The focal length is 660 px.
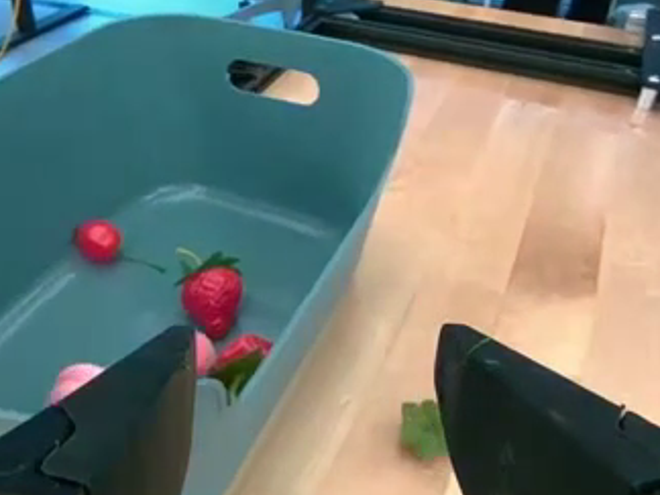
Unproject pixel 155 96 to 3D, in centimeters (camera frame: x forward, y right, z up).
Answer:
(40.6, -11.0, 9.5)

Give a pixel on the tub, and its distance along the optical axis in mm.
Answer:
(113, 257), 385 mm

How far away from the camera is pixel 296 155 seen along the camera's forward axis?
40.5cm

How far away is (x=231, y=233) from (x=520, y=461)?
348 mm

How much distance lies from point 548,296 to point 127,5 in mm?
3110

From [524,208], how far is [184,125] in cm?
23.5

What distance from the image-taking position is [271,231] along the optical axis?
1.370 feet

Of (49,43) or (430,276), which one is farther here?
(49,43)

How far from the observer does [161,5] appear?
3065 millimetres

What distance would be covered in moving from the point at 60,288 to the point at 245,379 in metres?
0.14

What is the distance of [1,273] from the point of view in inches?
12.95

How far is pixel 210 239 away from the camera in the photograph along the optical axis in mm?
408

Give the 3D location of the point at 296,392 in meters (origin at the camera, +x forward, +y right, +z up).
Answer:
(0.323, -0.017, -0.071)

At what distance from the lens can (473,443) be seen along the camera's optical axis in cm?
9.2

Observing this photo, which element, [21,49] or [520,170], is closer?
[520,170]

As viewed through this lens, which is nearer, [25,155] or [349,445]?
[349,445]

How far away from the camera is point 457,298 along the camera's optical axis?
1.268 feet

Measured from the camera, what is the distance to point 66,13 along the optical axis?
9.836 ft
